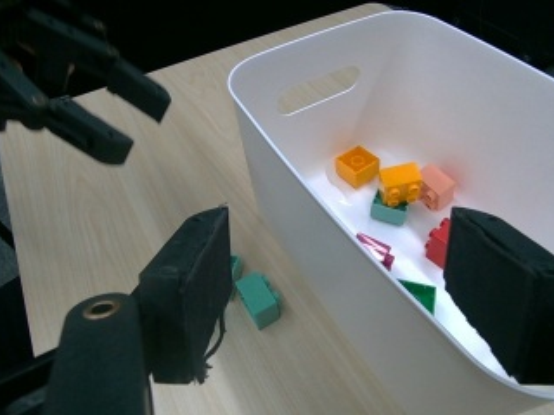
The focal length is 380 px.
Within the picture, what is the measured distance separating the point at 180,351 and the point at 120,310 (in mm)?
14

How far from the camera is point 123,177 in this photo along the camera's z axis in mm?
409

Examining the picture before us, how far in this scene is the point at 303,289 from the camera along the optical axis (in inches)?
12.30

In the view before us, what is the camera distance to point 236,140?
0.434 metres

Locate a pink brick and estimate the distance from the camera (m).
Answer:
[438,187], 0.324 m

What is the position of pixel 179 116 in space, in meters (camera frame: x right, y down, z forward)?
(-0.118, -0.111, 0.467)

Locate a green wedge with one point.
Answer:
(419,293)

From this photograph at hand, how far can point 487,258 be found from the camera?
76mm

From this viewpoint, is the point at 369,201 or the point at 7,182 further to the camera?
the point at 7,182

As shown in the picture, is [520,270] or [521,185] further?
[521,185]

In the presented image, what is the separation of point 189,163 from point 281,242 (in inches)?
6.10

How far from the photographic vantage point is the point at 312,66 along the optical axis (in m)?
0.296

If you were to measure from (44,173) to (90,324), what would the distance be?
0.423 m

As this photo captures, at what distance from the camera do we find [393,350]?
193mm

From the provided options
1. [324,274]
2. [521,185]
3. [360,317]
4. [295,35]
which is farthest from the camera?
[295,35]

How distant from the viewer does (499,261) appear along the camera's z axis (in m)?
0.072

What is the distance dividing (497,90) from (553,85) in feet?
0.130

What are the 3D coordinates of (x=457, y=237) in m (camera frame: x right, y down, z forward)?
(0.043, 0.007, 0.087)

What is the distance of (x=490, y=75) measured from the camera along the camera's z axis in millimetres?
263
